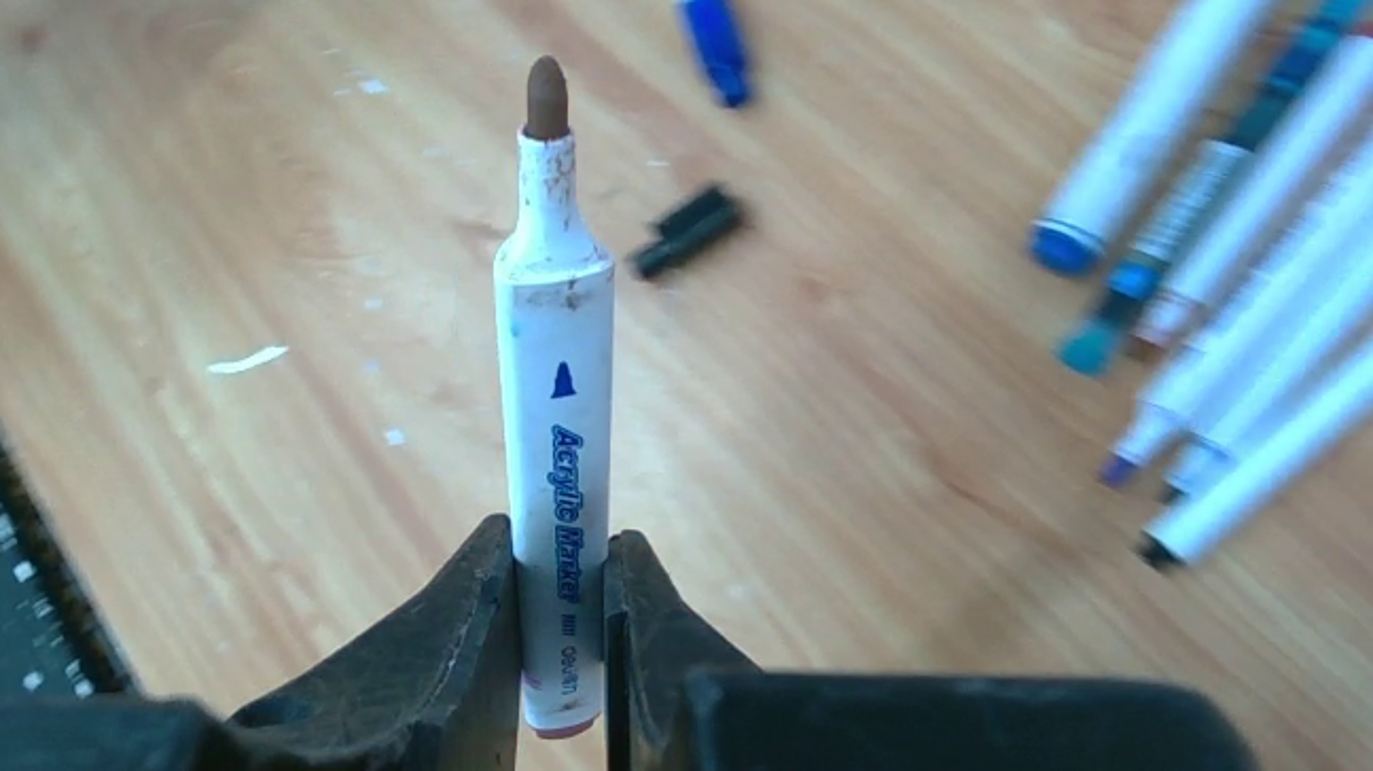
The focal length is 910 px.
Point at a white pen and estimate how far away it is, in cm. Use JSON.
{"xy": [551, 267], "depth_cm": 9.5}
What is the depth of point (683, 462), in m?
0.26
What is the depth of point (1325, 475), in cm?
19.8
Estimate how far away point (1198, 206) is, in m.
0.21
